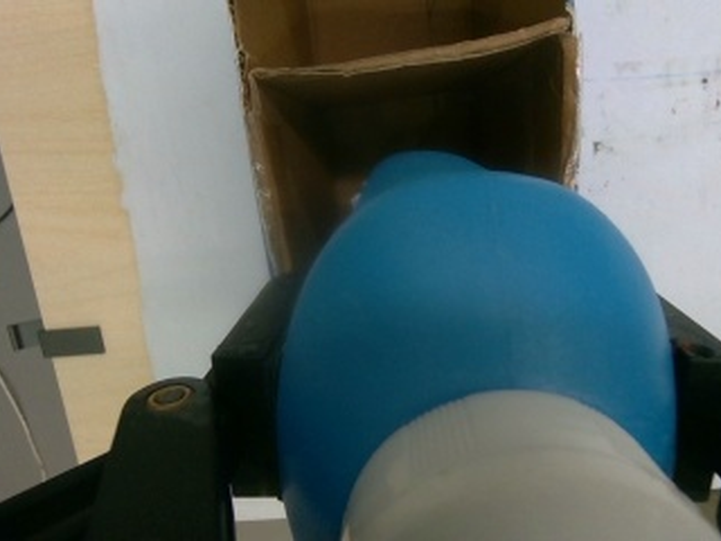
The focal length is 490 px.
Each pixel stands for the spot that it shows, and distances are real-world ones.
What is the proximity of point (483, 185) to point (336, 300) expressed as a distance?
31 millimetres

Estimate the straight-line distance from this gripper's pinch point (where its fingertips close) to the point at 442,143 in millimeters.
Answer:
216

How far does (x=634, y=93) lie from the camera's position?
29.4 cm

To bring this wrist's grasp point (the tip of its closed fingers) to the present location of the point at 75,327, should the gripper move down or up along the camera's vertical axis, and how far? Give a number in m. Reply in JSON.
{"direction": "down", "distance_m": 0.036}

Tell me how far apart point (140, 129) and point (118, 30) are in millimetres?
61

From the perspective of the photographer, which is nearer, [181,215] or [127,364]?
[181,215]

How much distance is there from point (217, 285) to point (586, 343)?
1.024 feet

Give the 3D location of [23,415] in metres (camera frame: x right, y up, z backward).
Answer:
(-0.761, -0.331, -1.168)

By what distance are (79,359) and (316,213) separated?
0.837 ft

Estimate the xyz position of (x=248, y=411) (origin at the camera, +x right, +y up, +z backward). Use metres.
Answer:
(-0.018, -0.023, -0.080)

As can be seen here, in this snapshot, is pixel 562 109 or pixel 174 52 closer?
pixel 562 109

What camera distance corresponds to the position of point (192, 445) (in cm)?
6.4

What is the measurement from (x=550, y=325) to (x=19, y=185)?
395mm

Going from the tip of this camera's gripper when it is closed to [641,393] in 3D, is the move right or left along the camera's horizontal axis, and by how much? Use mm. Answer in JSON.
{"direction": "right", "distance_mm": 22}

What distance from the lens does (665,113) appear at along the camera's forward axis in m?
0.295

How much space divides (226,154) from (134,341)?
6.22 inches

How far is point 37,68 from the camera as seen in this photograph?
335 mm

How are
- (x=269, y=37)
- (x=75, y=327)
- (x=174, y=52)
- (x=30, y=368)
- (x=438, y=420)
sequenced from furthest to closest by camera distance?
(x=30, y=368), (x=75, y=327), (x=174, y=52), (x=269, y=37), (x=438, y=420)

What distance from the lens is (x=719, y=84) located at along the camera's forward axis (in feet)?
0.948

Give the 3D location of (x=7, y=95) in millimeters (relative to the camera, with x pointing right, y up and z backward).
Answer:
(-233, 116, -343)

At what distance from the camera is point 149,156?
0.335 metres

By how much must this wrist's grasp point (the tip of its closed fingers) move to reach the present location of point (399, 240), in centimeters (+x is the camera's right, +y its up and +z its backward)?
(-1.4, 1.1, 3.6)

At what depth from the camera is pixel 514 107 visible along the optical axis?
0.199 m

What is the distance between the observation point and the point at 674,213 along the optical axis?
1.015 feet

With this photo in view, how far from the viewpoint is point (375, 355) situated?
7.0 cm

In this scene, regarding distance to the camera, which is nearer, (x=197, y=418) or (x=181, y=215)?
(x=197, y=418)

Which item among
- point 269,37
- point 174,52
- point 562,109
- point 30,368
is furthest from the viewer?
point 30,368
